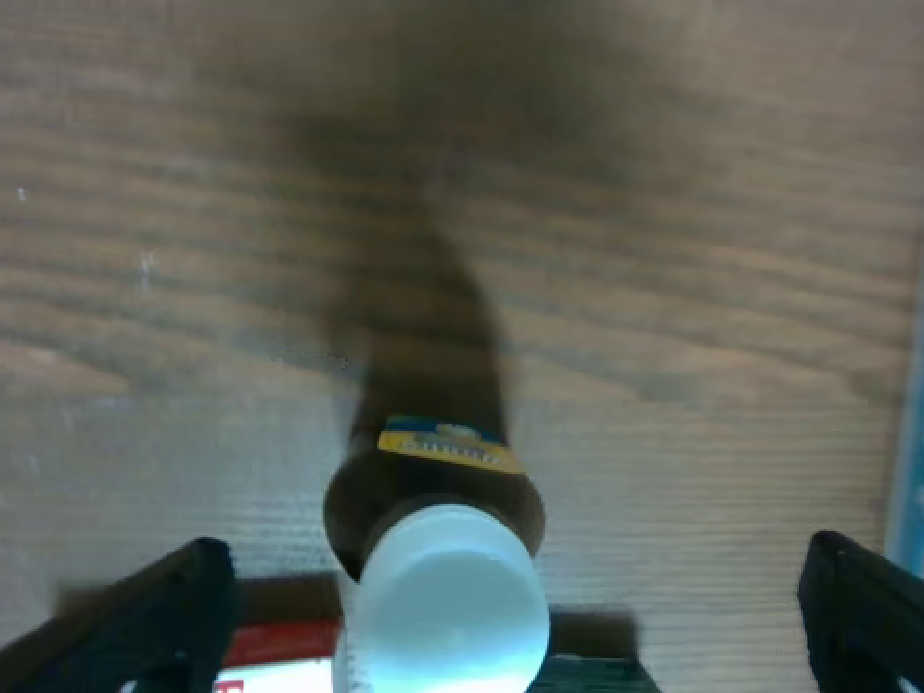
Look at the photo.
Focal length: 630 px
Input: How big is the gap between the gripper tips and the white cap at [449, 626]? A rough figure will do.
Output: 11 mm
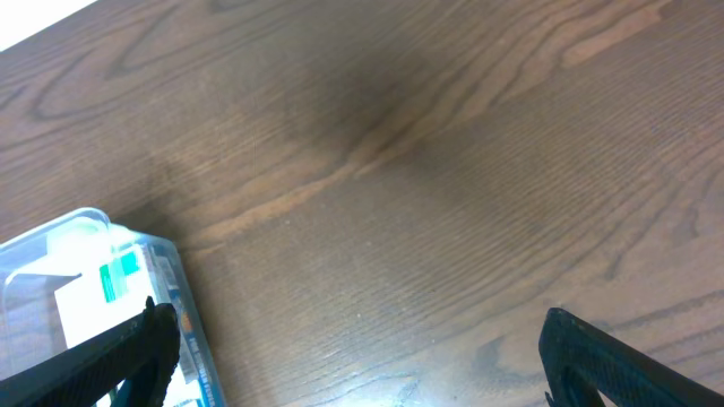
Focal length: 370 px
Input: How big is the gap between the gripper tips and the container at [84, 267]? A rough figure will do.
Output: 325 mm
